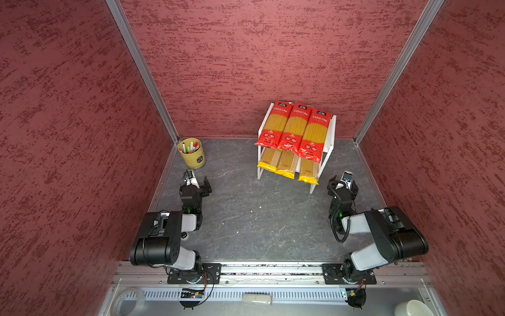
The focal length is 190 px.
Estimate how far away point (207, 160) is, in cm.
112.3
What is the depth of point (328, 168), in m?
1.094
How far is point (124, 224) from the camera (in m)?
0.799
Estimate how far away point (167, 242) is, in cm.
44.8
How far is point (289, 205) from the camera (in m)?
0.951
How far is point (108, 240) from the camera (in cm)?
70.6
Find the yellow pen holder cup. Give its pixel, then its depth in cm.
(192, 152), 95.3 cm
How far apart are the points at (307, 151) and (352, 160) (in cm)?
57.9
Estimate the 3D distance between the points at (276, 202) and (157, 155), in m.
0.702
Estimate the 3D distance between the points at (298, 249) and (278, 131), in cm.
51.0
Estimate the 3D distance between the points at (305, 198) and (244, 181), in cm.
33.3
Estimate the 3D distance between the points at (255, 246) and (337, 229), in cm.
34.7
